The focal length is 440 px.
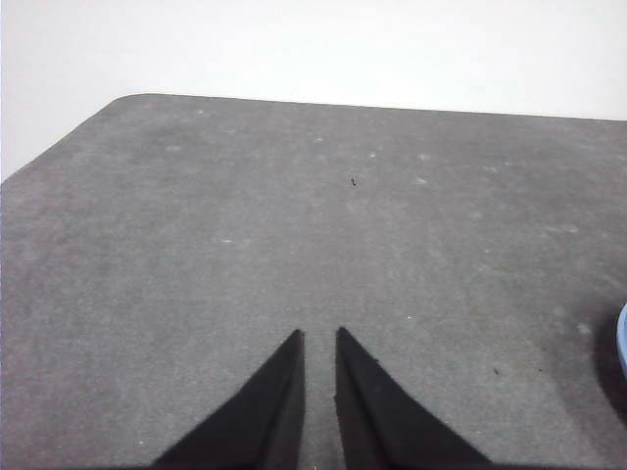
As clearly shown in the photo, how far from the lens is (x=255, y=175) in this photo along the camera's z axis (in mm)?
481

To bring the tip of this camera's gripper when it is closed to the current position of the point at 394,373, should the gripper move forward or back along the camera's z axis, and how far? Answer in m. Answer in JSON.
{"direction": "forward", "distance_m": 0.140}

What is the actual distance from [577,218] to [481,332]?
0.219 meters

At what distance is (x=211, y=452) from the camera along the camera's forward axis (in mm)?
70

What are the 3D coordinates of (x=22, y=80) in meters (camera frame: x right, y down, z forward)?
(-0.460, -0.239, 0.686)

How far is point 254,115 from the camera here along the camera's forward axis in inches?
25.61

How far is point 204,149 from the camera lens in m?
0.533

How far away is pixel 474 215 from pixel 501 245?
2.05 inches

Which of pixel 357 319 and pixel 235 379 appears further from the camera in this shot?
pixel 357 319

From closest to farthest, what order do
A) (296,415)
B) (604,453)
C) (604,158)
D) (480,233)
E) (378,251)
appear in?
(296,415) → (604,453) → (378,251) → (480,233) → (604,158)

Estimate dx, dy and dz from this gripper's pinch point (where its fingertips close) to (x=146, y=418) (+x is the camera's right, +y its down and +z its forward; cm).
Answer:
(-9.0, 6.4, 10.6)

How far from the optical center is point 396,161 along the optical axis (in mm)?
539

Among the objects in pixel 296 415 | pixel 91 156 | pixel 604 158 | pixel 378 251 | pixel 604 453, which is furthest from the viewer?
pixel 604 158

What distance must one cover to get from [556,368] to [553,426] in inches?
1.77

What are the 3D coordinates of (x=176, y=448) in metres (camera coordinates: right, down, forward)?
(-0.023, 0.034, 0.071)

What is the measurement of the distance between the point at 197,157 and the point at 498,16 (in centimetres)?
48.0

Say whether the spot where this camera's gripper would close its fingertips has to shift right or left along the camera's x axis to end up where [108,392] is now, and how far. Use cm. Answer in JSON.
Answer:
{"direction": "left", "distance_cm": 11.6}

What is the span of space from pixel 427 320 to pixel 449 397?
0.203 feet

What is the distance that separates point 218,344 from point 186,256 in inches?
3.99

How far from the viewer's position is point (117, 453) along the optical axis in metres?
0.212

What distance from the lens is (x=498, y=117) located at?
713 mm

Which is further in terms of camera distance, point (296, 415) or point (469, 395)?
point (469, 395)

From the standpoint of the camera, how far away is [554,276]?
35.6 centimetres

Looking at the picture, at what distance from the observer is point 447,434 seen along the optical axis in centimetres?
7.4

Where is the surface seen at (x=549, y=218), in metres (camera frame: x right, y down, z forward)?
(0.223, -0.016, 0.437)

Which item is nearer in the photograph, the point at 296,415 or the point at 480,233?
the point at 296,415

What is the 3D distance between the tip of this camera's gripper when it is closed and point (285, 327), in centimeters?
17.1
